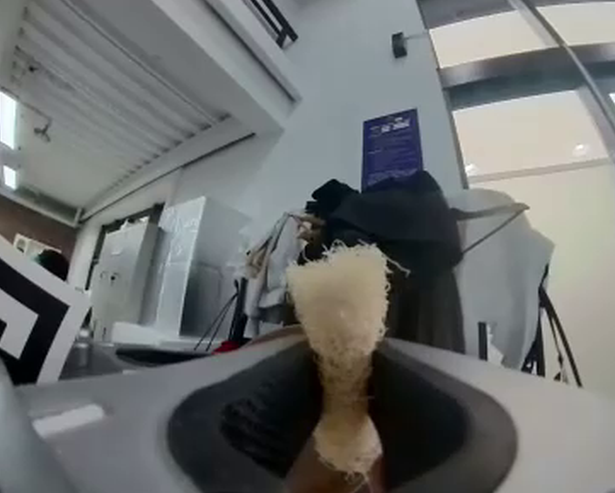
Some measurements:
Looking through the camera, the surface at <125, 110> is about 2.01 m away.
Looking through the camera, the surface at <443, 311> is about 0.51 m away.
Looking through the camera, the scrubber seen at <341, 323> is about 0.09 m away.
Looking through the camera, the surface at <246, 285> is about 1.13 m away.
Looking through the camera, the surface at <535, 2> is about 1.09 m away.
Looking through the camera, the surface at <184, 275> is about 1.17 m away.
